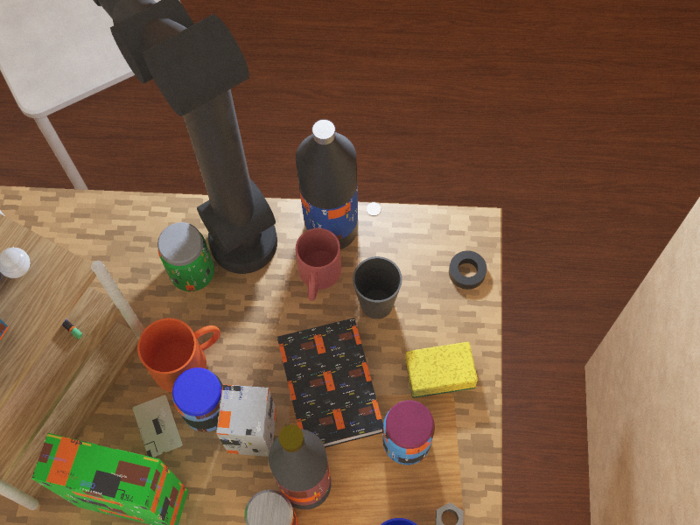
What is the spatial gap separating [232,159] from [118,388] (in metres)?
0.45

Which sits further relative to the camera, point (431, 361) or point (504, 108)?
point (504, 108)

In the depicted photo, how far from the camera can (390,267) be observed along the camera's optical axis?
1498 mm

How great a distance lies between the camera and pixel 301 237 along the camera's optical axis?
60.08 inches

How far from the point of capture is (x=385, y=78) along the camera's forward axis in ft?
9.05

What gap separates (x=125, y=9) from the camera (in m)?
1.30

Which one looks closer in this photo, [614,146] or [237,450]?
[237,450]

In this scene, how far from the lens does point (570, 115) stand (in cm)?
270.1

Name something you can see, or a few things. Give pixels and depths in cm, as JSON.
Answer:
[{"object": "mug", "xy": [172, 349], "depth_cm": 154.3}]

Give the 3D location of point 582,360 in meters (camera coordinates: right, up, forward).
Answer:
(0.573, -0.241, 2.426)

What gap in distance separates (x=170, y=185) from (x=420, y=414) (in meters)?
1.45

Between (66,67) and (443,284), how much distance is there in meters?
1.14

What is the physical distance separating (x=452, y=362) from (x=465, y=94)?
4.591 feet

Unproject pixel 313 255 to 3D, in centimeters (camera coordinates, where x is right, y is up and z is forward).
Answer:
(-5.9, 1.1, 160.2)

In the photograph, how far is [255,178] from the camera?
264.2cm

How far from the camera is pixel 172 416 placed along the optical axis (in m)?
1.50

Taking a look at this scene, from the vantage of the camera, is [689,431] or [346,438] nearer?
[346,438]

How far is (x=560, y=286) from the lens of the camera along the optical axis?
2.50 m
